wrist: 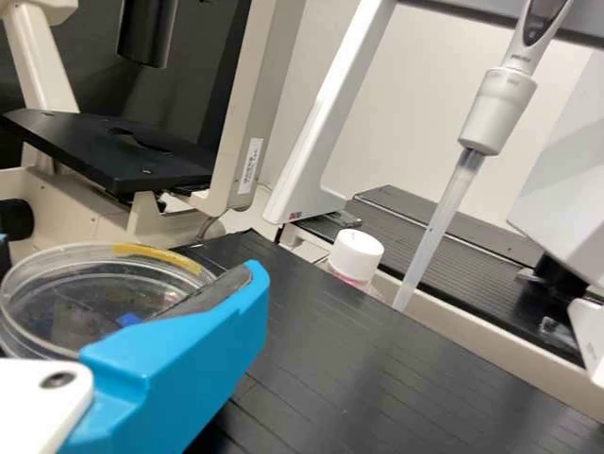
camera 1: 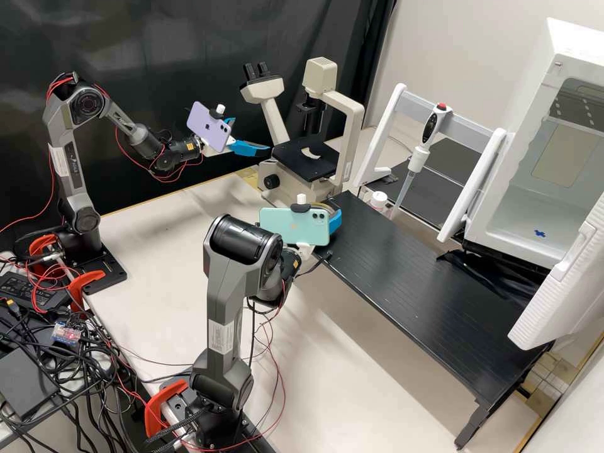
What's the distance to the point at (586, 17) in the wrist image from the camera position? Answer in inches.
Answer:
11.9 inches, roughly.
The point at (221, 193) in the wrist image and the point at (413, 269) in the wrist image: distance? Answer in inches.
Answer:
Somewhere around 6.9 inches.
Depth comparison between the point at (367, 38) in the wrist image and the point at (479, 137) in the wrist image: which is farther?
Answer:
The point at (367, 38) in the wrist image, by depth.
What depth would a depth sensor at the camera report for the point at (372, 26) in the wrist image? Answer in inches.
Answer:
I'd estimate 14.7 inches.
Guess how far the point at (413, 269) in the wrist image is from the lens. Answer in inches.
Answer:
The camera is 13.0 inches from the point at (413, 269) in the wrist image.
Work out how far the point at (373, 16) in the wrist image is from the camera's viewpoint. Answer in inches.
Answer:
Its depth is about 14.6 inches.
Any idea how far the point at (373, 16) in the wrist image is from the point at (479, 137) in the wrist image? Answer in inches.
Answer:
Close to 5.8 inches.
